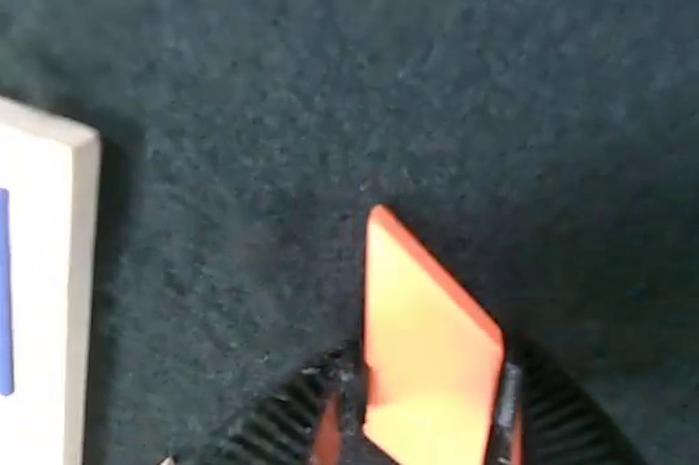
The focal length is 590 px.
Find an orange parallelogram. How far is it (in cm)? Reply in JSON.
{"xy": [433, 345], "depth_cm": 11.8}
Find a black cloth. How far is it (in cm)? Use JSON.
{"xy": [604, 144], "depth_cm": 10.3}
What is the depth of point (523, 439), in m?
0.099
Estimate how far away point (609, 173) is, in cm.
10.6
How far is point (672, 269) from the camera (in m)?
0.116
